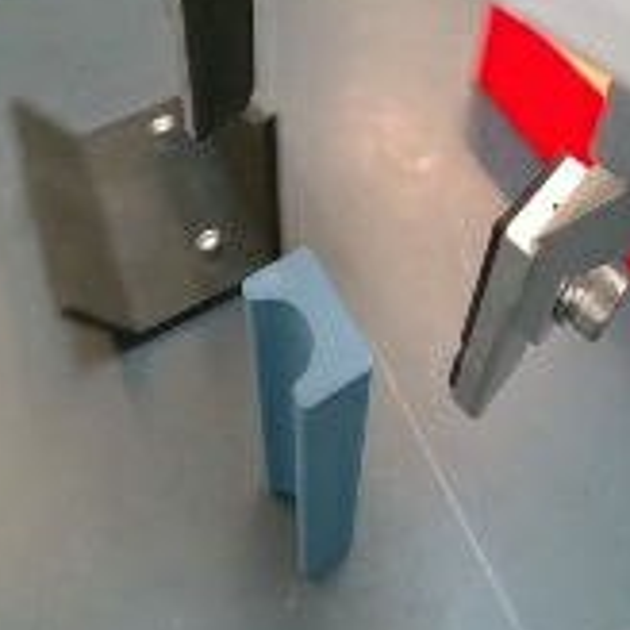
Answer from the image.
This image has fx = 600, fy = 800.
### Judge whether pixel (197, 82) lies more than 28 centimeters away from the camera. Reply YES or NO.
NO

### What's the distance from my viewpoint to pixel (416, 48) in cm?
I'd estimate 40.4 centimeters.

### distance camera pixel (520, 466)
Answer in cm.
26.3 centimeters, roughly.

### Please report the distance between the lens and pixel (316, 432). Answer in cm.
I'd say 17.0 centimeters.

